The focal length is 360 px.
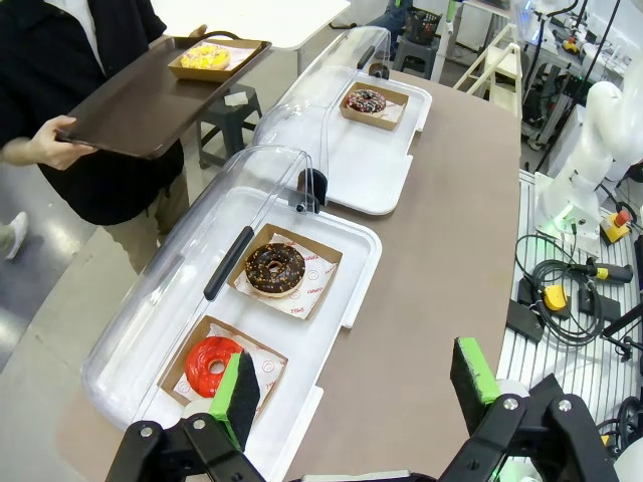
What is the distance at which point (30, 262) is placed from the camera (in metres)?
1.552

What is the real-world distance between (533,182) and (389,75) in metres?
0.532

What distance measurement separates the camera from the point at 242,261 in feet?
1.871

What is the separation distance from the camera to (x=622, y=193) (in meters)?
1.948

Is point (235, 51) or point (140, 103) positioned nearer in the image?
point (140, 103)

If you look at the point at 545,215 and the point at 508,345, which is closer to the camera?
the point at 508,345

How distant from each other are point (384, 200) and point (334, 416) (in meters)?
0.396

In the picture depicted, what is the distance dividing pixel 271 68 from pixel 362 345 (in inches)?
102.04

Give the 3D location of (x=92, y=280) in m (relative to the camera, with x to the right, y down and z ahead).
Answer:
(-1.099, 0.172, 1.523)

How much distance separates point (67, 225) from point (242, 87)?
1.230m

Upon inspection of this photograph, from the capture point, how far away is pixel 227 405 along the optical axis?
100mm

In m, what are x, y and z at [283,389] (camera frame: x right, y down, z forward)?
(-0.050, 0.202, 0.483)

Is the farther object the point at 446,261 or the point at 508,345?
the point at 508,345

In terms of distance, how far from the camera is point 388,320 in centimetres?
55.6

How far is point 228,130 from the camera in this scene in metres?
1.655

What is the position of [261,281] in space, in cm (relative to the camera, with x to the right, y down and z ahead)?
(-8.8, 5.6, 54.9)

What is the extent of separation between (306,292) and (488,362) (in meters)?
0.317

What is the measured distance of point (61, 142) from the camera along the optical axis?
472 millimetres

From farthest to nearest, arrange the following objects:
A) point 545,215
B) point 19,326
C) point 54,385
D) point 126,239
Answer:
1. point 19,326
2. point 54,385
3. point 126,239
4. point 545,215

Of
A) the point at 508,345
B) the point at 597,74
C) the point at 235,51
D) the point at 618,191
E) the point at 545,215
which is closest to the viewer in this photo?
the point at 235,51

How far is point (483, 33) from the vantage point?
2.702 meters

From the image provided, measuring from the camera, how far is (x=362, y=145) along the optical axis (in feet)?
2.506

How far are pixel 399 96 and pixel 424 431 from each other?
29.65 inches
